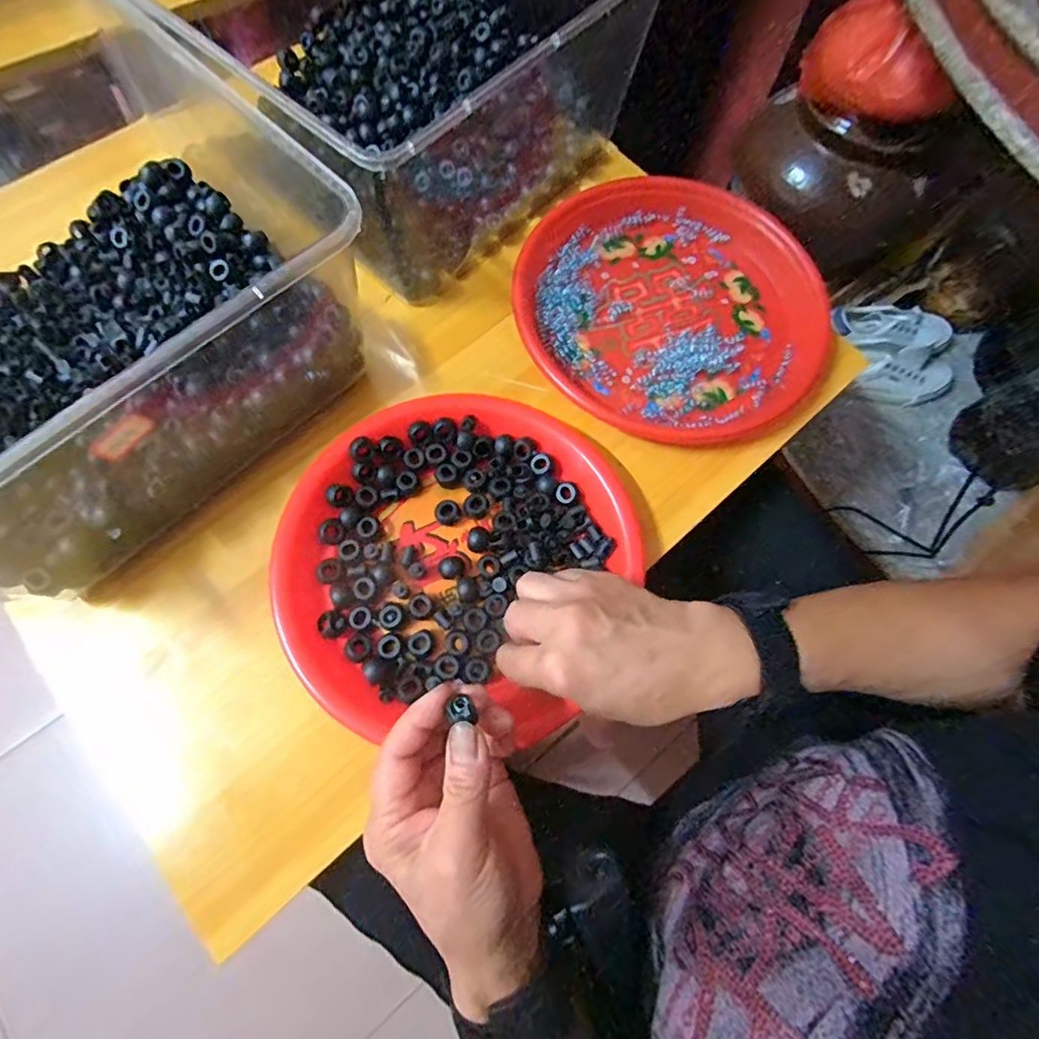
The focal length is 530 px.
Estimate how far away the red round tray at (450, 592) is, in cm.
34.9
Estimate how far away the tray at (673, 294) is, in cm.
41.6
